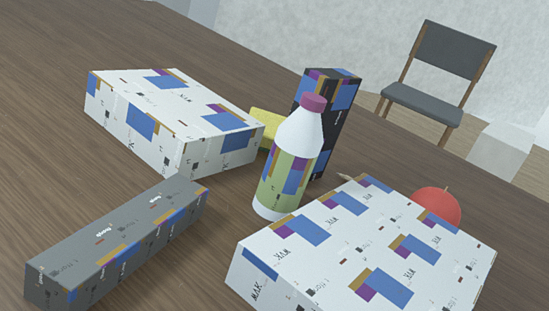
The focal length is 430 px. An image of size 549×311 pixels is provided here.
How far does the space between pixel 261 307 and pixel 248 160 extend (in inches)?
11.09

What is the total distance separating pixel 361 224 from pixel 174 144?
0.798ft

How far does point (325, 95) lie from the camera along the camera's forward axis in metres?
0.556

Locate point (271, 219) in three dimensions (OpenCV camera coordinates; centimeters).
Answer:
(-0.4, 8.0, 53.2)

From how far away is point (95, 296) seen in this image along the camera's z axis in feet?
1.145

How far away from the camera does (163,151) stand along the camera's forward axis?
53.4cm

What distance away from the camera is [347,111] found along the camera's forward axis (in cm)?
62.3

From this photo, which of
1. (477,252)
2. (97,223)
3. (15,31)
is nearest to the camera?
(97,223)

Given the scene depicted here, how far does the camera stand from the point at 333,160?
2.469 feet

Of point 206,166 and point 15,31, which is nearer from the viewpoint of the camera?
point 206,166

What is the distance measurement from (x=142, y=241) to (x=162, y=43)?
76.3cm

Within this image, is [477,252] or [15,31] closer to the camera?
[477,252]

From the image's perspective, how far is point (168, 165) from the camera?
53.4cm

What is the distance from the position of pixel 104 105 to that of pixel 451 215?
1.645ft

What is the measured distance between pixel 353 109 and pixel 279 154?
0.603 m

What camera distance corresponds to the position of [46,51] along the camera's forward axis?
2.566 feet

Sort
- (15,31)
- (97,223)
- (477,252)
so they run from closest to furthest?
1. (97,223)
2. (477,252)
3. (15,31)

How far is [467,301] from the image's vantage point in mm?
422

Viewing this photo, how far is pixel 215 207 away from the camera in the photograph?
0.523 m

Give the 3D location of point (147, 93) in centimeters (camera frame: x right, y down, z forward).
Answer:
(-17.7, -8.6, 59.6)

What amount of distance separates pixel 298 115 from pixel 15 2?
2.752ft

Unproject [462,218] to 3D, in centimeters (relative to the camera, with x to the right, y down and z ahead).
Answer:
(31.4, 10.6, 70.6)

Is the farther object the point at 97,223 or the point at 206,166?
the point at 206,166
